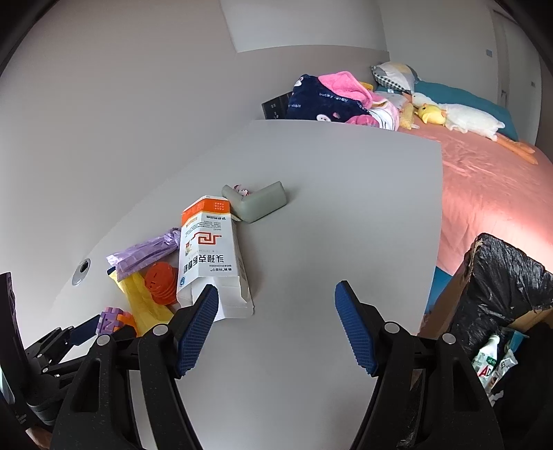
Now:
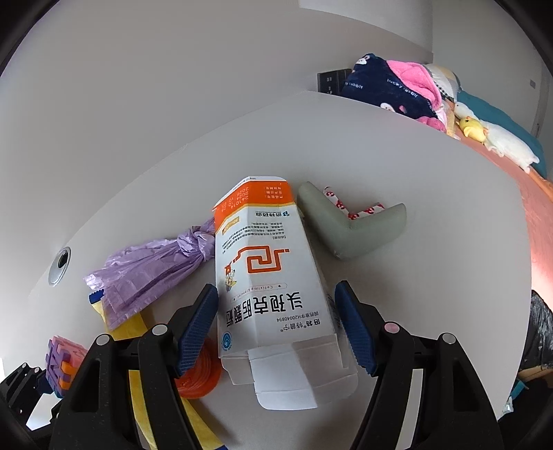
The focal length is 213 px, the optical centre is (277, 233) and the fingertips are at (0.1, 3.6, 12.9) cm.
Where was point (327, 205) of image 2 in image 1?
[232, 193]
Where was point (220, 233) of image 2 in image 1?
[185, 226]
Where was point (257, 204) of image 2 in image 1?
[208, 211]
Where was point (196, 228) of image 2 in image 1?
[174, 228]
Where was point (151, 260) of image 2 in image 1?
[148, 246]
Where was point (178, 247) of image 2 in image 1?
[164, 240]
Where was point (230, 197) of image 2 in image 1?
[193, 207]
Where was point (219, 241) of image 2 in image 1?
[184, 230]
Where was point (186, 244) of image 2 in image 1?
[168, 237]
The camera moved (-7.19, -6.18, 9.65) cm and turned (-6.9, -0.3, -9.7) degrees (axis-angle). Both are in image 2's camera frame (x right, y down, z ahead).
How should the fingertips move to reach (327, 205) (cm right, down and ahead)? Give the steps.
Match in image 1: (232, 193)
Lens distortion: small
Corrected for the turn = (232, 193) rotated by (6.9, 0.3, 9.7) degrees = (242, 159)
Parallax in x = 242 - 327 = -85 px
Pixels from centre = 242 - 277 = -35 px
Depth = (focal length · move right - pixels from centre · move ahead) / parallax = (213 · (-7.19) - (-35) · 9.65) / (-85) = (-1531.47 - (-337.75)) / (-85) = -1193.72 / (-85) = 14.0 cm
Right of the camera = (x - centre x) · depth / focal length = (327 - 277) · 14.0 / 213 = 3.3 cm
Down from the camera = (y - centre y) · depth / focal length = (205 - 233) · 14.0 / 213 = -1.8 cm
Offset = (right, down, depth) - fingertips = (3.3, -1.8, 14.0) - (0.1, 3.6, 12.9) = (3.2, -5.4, 1.1) cm
Between the fingers? no
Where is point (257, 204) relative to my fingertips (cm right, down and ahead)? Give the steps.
Match in image 1: (208, 211)
Lens distortion: too large to triangulate
Estimated depth ≈ 13.6 cm
Right of the camera = (x - centre x) · depth / focal length = (257 - 277) · 13.6 / 213 = -1.3 cm
Down from the camera = (y - centre y) · depth / focal length = (204 - 233) · 13.6 / 213 = -1.9 cm
Offset = (right, down, depth) - fingertips = (-1.3, -1.9, 13.6) - (0.1, 3.6, 12.9) = (-1.4, -5.5, 0.7) cm
Between the fingers? no
